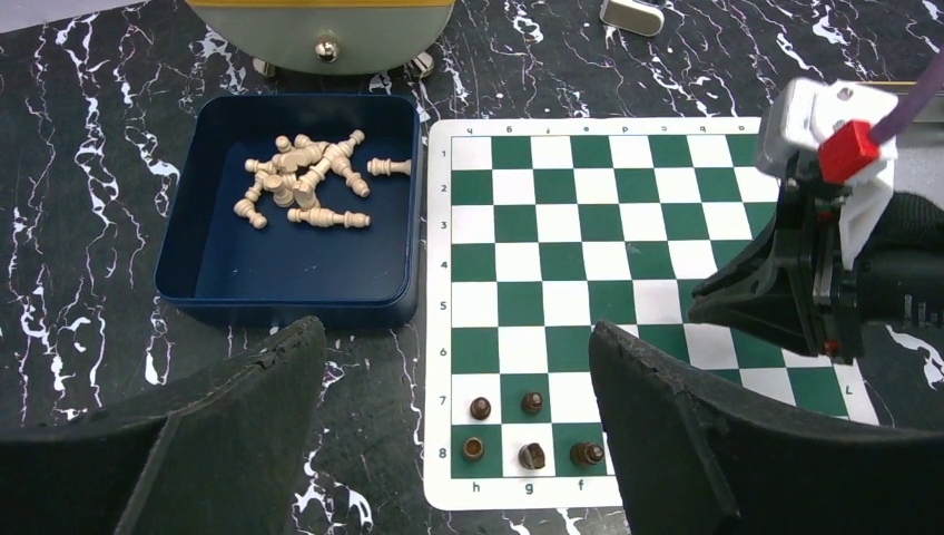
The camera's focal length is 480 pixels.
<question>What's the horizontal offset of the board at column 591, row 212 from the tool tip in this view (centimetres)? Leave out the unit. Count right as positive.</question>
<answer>+11.4</answer>
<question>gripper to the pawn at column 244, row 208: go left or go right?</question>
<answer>left</answer>
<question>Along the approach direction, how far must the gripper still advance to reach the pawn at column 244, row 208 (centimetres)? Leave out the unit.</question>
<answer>21.9</answer>
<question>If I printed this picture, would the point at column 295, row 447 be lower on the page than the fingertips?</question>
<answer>Yes.</answer>
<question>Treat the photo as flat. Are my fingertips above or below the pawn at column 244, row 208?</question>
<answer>Below.</answer>
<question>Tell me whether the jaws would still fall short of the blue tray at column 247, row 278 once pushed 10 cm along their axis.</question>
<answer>Yes.</answer>
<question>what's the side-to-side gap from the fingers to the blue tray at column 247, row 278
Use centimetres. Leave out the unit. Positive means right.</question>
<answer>-17.6</answer>
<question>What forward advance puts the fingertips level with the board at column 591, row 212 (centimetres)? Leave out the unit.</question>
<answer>22.7</answer>
